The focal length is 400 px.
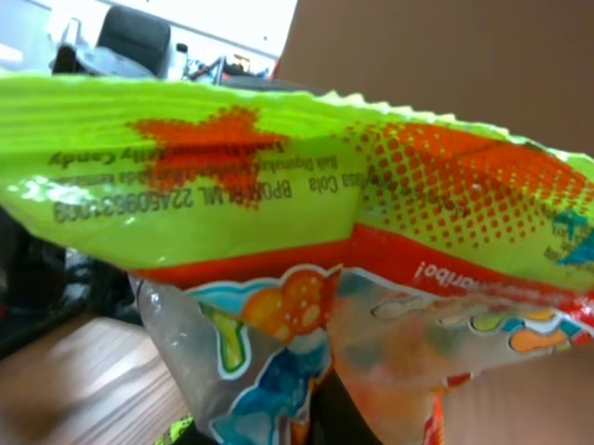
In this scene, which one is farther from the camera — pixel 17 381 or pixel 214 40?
pixel 214 40

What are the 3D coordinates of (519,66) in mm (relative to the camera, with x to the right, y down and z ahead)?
(375, -265, 686)

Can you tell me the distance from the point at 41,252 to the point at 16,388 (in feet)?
0.407

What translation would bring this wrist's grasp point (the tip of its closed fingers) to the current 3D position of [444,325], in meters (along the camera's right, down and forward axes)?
(0.040, -0.009, 0.004)

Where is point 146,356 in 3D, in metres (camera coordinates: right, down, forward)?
(-0.164, 0.146, 0.431)

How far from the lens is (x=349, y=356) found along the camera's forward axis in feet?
0.335

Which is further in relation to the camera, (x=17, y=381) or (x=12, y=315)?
(x=12, y=315)

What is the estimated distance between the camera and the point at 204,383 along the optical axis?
0.209 feet

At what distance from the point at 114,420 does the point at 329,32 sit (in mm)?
707

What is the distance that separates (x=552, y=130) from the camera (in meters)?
0.700

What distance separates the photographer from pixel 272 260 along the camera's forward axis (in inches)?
2.51

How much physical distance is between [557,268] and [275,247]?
0.200ft

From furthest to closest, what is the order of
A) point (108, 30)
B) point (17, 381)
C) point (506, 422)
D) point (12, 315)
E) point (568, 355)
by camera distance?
point (108, 30) → point (568, 355) → point (506, 422) → point (12, 315) → point (17, 381)

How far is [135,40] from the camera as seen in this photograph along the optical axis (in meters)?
1.943

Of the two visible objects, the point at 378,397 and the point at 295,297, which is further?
the point at 378,397

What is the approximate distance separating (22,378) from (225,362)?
1.325ft

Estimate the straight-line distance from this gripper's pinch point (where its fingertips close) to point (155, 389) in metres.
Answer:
0.359

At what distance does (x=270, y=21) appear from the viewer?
2052 millimetres

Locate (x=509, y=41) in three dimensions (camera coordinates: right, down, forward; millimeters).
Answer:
(356, -304, 679)

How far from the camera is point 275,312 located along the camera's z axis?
6.4cm

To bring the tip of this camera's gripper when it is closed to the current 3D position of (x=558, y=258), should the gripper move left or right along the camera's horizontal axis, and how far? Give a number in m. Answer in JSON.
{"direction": "right", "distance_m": 0.057}

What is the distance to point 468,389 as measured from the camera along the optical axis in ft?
1.846

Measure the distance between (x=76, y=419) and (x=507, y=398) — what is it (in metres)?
0.547

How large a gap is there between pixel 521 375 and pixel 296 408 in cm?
70.3

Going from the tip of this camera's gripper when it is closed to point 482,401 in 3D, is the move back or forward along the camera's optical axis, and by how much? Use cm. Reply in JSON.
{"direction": "forward", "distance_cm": 45.7}

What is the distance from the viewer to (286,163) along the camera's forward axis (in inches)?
2.51

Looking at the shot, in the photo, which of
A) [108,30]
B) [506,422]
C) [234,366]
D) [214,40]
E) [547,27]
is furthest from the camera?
[214,40]
